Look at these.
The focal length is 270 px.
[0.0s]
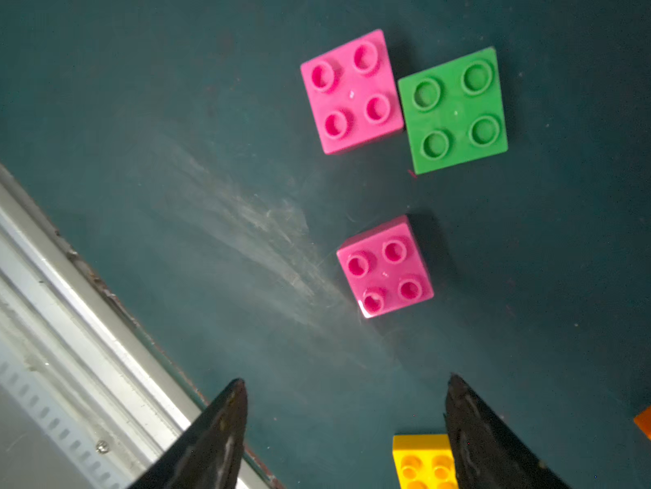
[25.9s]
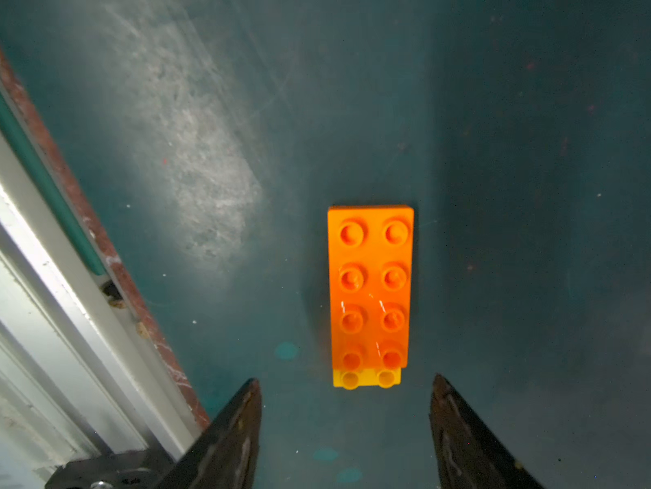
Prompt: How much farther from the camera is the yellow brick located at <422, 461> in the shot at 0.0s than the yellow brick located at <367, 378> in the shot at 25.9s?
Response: 0.026 m

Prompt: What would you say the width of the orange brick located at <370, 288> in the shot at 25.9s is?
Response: 0.032 m

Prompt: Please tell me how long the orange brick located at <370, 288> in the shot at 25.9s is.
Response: 0.073 m

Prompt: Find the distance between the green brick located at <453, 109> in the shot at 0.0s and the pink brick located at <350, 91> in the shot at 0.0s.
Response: 0.038 m

